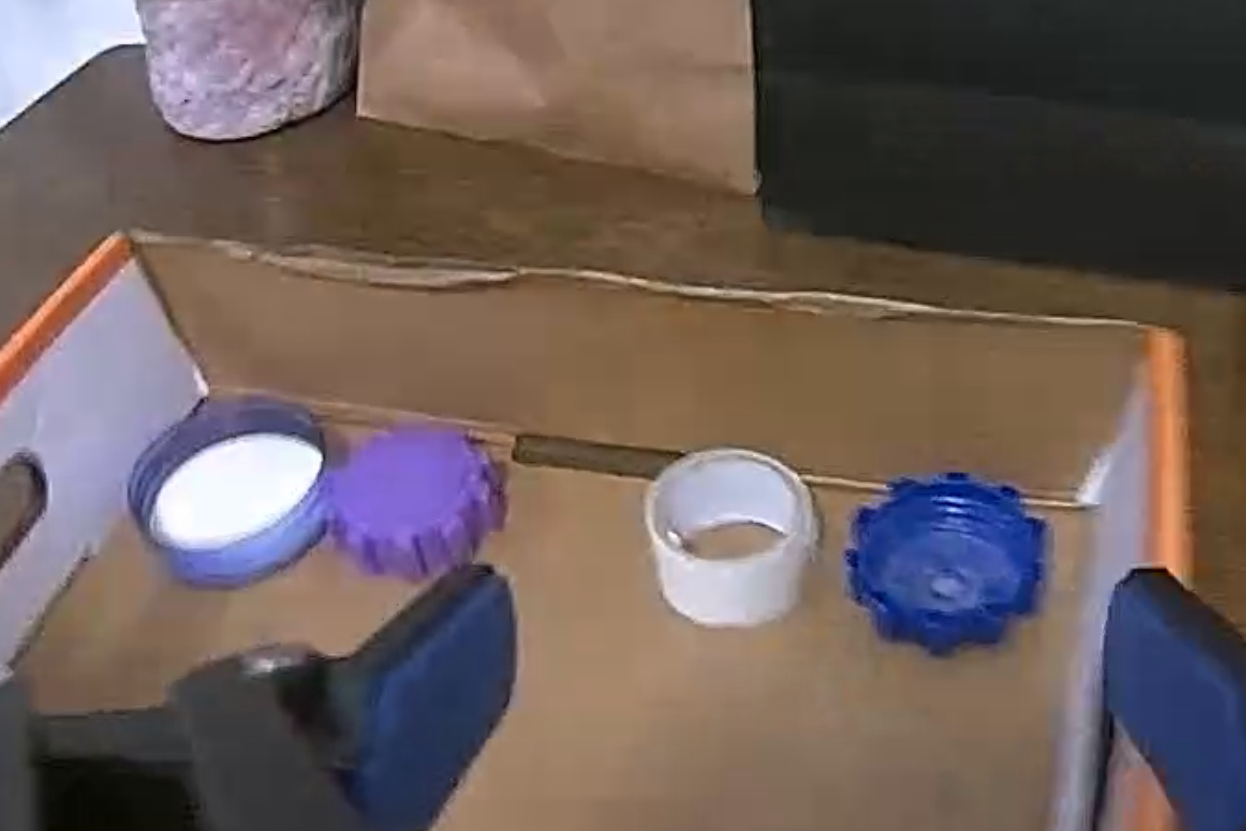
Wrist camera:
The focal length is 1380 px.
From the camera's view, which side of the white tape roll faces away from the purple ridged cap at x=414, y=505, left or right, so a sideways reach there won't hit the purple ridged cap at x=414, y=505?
Right.

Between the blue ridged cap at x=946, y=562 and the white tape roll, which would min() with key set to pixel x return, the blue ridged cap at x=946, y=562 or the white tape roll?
The white tape roll.

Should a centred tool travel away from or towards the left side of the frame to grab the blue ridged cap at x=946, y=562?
Away from.

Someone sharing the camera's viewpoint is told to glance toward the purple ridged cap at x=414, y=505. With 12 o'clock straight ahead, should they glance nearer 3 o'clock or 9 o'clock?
9 o'clock.

